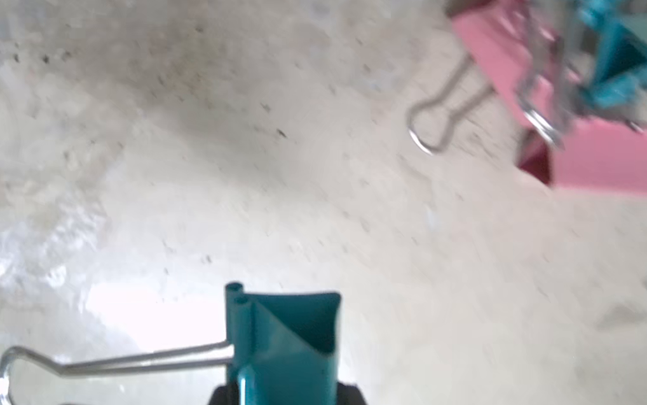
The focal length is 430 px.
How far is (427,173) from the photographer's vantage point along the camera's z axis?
15.9 centimetres

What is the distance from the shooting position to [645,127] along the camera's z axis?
0.573 ft

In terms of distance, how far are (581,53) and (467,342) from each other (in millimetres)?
115

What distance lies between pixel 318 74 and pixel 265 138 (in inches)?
1.02

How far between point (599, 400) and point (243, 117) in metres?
0.217

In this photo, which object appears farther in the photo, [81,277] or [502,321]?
[502,321]

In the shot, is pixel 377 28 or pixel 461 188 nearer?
pixel 377 28

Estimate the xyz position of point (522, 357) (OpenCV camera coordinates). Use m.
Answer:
(0.087, 0.063, 0.203)

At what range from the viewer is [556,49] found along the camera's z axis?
15.0 centimetres

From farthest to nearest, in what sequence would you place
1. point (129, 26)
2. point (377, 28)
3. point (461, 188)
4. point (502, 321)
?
point (502, 321)
point (461, 188)
point (377, 28)
point (129, 26)

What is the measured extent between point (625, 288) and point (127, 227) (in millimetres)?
212

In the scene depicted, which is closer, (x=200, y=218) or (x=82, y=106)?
(x=82, y=106)

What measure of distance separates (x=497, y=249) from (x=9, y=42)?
0.181 m

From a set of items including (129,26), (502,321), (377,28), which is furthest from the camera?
(502,321)

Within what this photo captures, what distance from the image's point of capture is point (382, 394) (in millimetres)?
189

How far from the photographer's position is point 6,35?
0.108 metres

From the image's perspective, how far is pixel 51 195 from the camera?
0.413ft

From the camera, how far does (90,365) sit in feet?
0.488

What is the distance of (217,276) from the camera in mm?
150

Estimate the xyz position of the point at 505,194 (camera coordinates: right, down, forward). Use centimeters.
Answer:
(6.9, -0.4, 17.1)

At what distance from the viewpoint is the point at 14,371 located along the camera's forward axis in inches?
5.59

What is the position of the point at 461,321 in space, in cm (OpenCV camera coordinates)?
(5.6, 4.5, 18.7)
